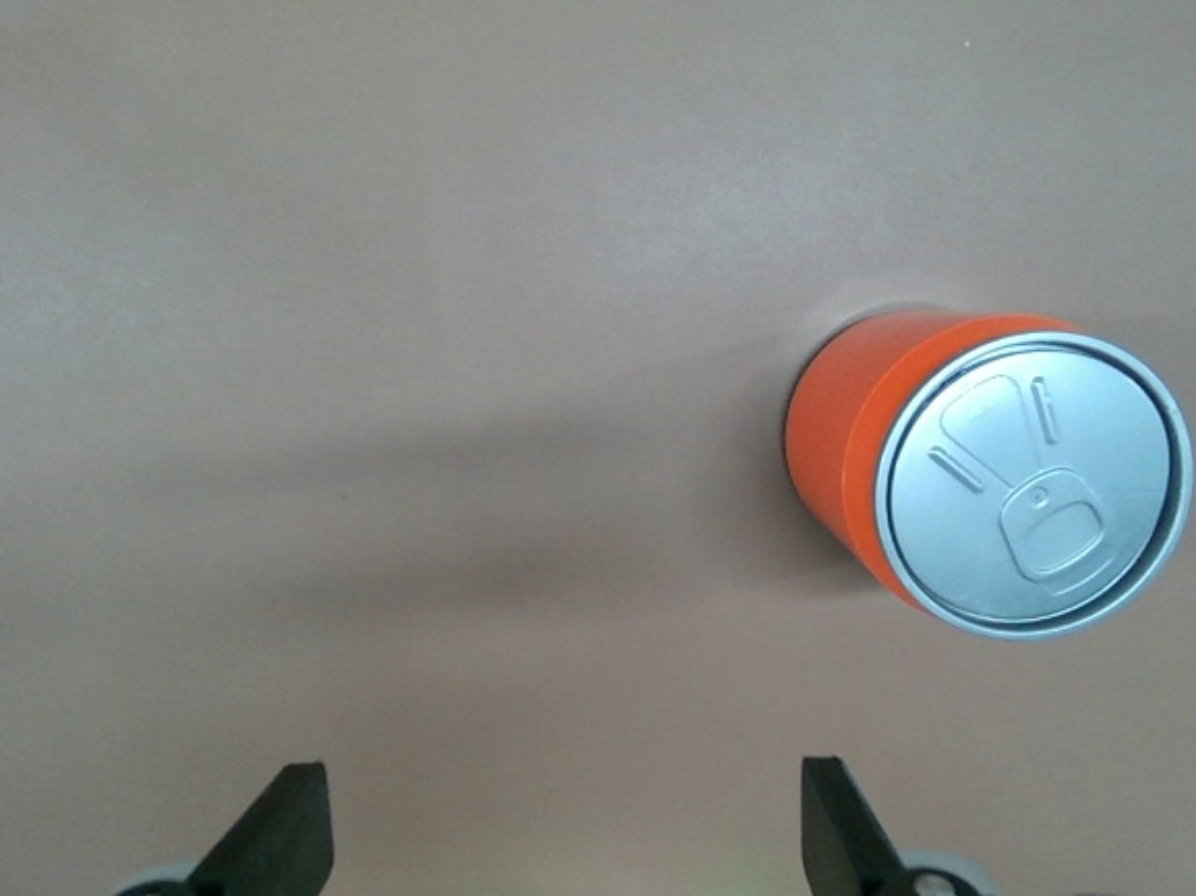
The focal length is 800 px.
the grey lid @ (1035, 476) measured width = 6.4 in
